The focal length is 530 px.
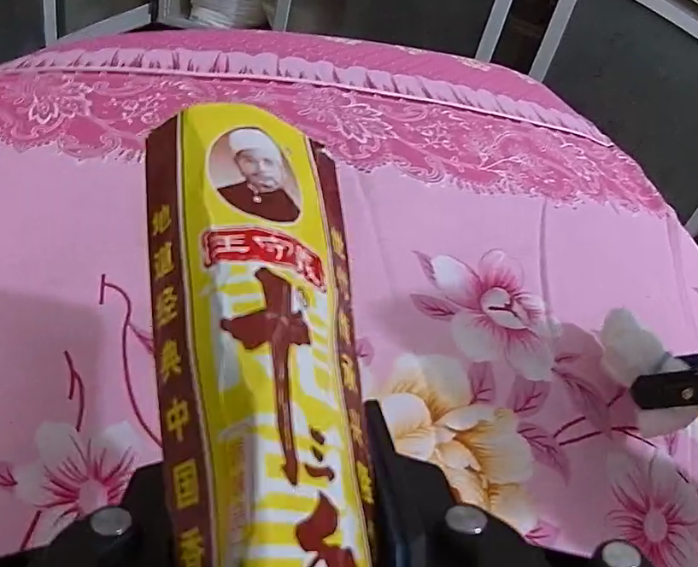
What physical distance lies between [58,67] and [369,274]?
0.316 m

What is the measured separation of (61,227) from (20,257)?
30 millimetres

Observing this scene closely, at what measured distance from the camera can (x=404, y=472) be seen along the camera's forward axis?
90 mm

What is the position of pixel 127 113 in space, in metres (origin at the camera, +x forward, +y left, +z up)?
(0.339, 0.156, 0.124)

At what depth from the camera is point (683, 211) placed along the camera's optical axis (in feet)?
3.930

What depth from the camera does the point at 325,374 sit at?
84 millimetres

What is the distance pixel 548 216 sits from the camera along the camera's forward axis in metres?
0.390

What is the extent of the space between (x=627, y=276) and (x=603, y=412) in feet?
0.478

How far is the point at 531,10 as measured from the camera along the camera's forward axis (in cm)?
111.1

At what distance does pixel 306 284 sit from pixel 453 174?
12.64 inches

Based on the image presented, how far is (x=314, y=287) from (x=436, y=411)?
0.168 m

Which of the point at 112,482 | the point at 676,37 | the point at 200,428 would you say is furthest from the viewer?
the point at 676,37

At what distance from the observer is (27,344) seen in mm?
201

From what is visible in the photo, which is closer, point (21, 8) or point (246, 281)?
point (246, 281)

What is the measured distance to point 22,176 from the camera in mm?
268

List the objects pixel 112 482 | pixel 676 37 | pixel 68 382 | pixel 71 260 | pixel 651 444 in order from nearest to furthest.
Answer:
pixel 112 482, pixel 68 382, pixel 71 260, pixel 651 444, pixel 676 37

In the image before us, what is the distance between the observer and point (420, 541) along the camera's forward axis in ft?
0.244

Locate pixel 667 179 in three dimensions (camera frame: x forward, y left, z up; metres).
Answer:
(1.172, -0.841, 0.269)

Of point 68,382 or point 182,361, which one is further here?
point 68,382

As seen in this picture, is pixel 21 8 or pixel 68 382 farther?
pixel 21 8

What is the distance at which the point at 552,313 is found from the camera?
1.027 feet

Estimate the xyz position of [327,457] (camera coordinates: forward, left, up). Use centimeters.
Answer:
(7.6, 0.3, -2.6)

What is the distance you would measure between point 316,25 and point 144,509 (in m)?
1.481
